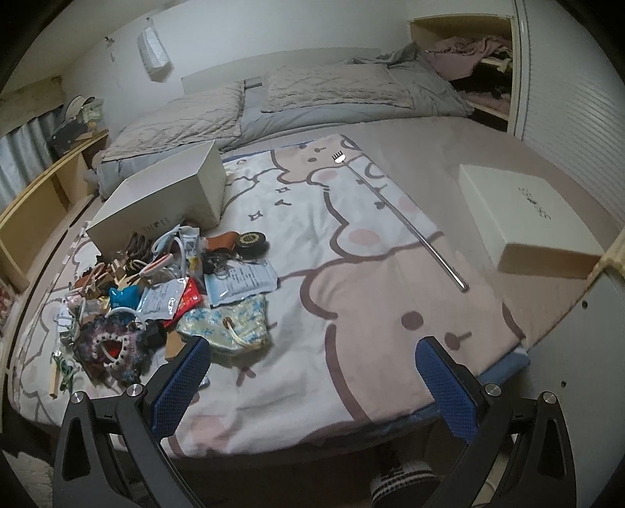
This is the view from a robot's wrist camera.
1. please estimate depth for pixel [202, 217]
The depth is 41.1 centimetres.
2. Figure out the depth difference between pixel [338, 121] and the closer pixel [396, 208]
by 48.3 centimetres
3. What's the distance from my viewpoint to pixel [472, 180]?
37.7 centimetres from the camera.
4. What is the true 3D distance from pixel [396, 208] to pixel [291, 196]?
I'd say 20.8 centimetres.
5. What's the distance between pixel [472, 180] and pixel [338, 121]?
Looks like 68.7 centimetres.
6. What's the range from the camera to pixel [188, 449]?
Close to 16.1 centimetres.
7. Pixel [291, 196] vs pixel [267, 155]: is the first one nearer the camera?
yes
